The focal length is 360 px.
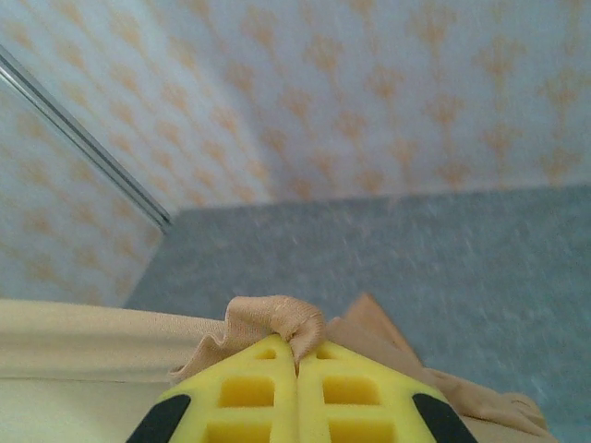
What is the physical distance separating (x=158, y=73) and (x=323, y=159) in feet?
1.030

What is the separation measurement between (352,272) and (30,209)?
24.55 inches

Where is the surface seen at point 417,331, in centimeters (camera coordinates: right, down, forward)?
(16.0, 15.3, 48.7)

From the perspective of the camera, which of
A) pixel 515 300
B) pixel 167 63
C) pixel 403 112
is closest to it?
pixel 515 300

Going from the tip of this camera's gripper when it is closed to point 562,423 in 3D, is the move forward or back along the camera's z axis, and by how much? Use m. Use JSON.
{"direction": "forward", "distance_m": 0.276}

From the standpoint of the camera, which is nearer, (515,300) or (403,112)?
(515,300)

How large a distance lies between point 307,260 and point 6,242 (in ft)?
1.803

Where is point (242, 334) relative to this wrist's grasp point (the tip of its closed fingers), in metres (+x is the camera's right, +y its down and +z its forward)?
(-0.016, -0.004, 0.004)

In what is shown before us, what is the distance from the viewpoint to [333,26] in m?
0.462

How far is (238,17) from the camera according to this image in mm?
487

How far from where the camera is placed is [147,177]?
0.847 m

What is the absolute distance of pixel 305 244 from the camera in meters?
0.672

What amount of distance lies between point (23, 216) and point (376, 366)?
0.813m

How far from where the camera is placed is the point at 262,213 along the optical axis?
77.6 centimetres

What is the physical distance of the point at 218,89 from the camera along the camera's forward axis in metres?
0.592

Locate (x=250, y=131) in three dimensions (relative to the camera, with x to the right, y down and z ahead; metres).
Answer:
(-0.087, -0.156, 0.646)

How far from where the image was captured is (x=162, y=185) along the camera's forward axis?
85.7cm

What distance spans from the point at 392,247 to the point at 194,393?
0.552 meters

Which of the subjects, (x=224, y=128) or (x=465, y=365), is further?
(x=224, y=128)

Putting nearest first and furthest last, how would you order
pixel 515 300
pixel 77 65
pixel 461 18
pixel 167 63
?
1. pixel 461 18
2. pixel 515 300
3. pixel 167 63
4. pixel 77 65

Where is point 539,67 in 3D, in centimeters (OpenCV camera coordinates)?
(29.3, -18.3, 43.5)

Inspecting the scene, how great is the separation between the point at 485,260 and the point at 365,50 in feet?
1.104

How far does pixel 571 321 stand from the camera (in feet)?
1.387

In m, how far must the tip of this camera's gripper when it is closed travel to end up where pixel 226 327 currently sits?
0.022

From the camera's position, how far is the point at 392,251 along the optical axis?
58.5 centimetres

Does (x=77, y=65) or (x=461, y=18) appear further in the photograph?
(x=77, y=65)

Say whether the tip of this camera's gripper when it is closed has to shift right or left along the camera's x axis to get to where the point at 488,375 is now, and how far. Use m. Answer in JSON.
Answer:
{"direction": "right", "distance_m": 0.223}
